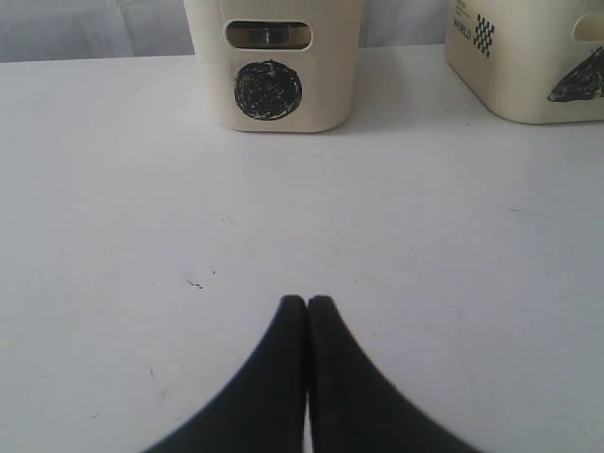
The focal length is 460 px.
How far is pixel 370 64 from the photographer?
64.6 centimetres

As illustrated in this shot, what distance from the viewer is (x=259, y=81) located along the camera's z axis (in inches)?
17.79

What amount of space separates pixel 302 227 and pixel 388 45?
0.484m

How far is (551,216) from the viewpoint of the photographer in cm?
38.6

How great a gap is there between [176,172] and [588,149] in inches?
15.99

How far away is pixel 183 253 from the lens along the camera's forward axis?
0.353 m

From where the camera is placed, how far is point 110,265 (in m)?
0.343

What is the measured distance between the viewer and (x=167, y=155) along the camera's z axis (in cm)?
46.6

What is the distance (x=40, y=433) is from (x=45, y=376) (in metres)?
0.036

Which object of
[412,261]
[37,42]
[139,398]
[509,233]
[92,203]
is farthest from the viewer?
[37,42]

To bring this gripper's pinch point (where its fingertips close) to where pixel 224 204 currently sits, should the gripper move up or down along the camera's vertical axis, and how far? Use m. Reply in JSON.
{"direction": "up", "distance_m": 0.033}

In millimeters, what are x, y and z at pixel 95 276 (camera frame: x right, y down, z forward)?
(-146, 51, 334)

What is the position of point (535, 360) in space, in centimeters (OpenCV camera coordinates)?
(14.0, 9.2, 27.9)

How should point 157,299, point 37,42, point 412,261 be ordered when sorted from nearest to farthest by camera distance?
1. point 157,299
2. point 412,261
3. point 37,42

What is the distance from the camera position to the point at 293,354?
0.087 meters

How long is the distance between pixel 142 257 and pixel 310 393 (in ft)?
0.920

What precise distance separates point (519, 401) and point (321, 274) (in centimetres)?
14.2

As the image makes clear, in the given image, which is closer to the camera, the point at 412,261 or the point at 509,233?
the point at 412,261

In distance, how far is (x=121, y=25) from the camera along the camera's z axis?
0.710 metres

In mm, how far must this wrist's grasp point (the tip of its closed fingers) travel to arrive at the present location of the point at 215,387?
170

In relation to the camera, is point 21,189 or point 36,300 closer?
point 36,300

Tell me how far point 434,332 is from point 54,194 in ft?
1.105

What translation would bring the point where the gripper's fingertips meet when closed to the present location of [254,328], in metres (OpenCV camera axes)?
(-0.031, 0.047, 0.177)

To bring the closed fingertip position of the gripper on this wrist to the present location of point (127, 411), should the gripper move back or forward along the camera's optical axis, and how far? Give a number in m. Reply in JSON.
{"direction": "forward", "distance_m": 0.136}

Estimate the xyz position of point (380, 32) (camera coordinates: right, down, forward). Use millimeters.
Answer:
(127, -273, 737)

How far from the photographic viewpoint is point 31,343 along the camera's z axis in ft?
0.953

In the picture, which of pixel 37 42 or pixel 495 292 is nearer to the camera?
pixel 495 292
